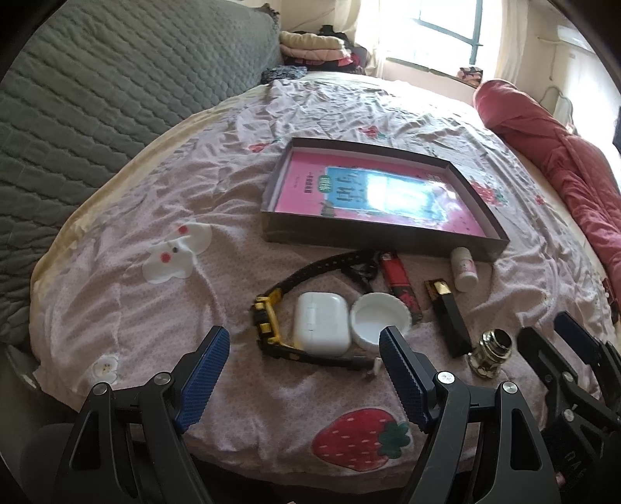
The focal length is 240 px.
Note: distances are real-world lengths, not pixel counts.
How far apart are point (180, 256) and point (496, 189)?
0.59 m

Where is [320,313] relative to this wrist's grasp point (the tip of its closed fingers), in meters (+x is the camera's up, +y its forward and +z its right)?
(-0.003, 0.055, 0.011)

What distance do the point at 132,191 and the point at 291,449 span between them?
0.40 meters

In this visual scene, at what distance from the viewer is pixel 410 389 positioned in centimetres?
7.5

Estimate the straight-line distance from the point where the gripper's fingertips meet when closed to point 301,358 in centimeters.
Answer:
5.0

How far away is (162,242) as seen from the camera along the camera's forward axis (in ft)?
0.72

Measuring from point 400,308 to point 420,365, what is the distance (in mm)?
113

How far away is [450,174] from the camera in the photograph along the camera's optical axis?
0.36 m

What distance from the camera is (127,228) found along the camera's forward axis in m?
0.23

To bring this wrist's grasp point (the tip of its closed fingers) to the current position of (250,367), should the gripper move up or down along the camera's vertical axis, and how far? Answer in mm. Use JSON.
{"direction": "down", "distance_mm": 45}

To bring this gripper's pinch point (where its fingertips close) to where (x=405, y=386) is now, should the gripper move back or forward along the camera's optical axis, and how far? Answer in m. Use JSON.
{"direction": "back", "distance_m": 0.051}

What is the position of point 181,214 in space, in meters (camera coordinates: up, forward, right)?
(0.065, 0.272, -0.160)

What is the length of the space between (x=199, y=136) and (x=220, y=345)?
49.7 centimetres

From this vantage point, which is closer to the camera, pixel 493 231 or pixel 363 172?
pixel 493 231

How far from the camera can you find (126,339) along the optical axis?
0.16 metres

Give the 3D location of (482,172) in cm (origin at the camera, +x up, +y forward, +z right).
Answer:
(22.3, 42.5, 41.9)

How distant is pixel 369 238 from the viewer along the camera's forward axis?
0.772 feet

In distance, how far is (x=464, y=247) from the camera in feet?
0.75

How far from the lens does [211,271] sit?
0.721 feet

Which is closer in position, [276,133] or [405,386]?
[405,386]

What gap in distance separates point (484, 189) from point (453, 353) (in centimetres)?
38.2

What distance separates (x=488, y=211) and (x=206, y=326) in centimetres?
37.5

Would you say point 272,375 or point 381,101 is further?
point 381,101

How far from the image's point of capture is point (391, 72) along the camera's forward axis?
6.203ft

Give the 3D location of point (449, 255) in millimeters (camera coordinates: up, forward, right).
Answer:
(12, 244, 167)

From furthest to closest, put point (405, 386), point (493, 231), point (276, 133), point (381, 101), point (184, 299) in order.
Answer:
1. point (381, 101)
2. point (276, 133)
3. point (493, 231)
4. point (184, 299)
5. point (405, 386)

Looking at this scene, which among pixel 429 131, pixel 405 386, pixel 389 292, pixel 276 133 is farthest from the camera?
pixel 429 131
